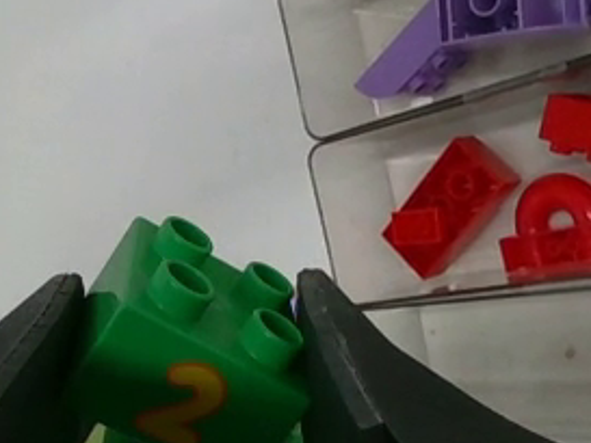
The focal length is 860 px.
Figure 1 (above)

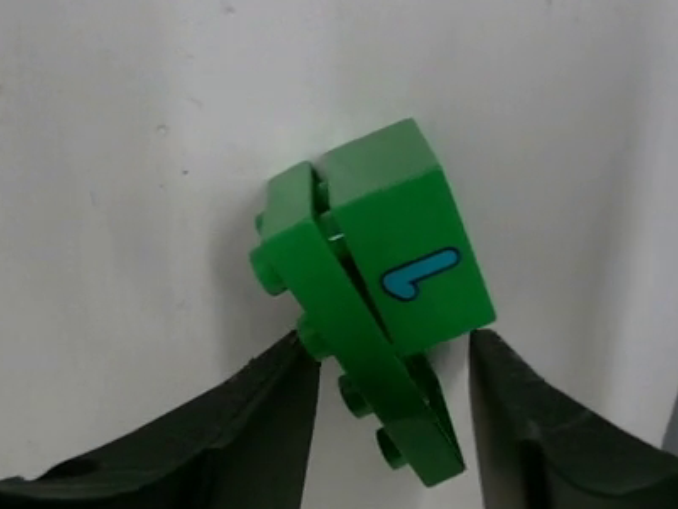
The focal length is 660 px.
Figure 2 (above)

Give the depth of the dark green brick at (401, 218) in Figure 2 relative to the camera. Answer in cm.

10.4

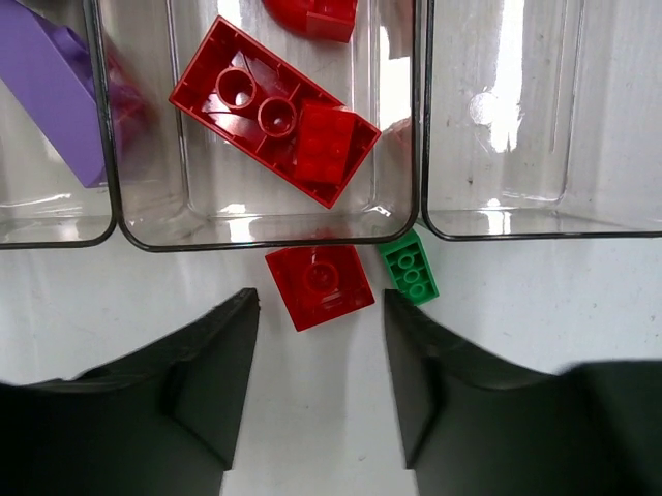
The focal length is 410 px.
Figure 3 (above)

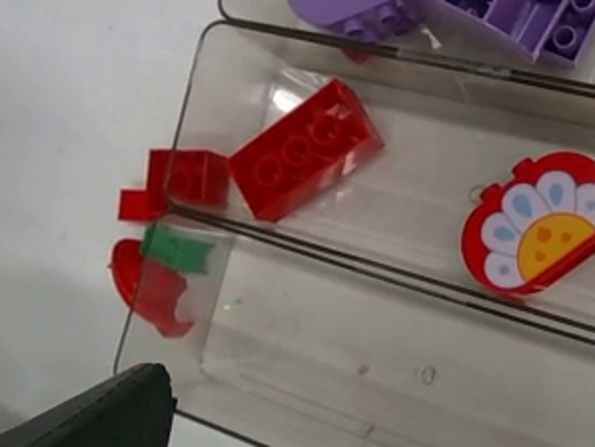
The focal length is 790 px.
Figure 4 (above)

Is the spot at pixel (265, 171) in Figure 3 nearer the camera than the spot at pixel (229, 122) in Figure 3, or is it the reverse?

spot at pixel (229, 122) in Figure 3

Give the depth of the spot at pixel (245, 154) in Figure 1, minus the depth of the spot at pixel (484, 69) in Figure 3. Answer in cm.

36.3

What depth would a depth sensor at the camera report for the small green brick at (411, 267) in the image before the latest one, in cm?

15.8

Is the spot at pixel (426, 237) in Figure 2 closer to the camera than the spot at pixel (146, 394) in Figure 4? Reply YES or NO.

YES

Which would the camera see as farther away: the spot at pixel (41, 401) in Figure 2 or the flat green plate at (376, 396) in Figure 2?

spot at pixel (41, 401) in Figure 2

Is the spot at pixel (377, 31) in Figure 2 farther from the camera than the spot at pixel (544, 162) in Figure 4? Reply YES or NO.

NO

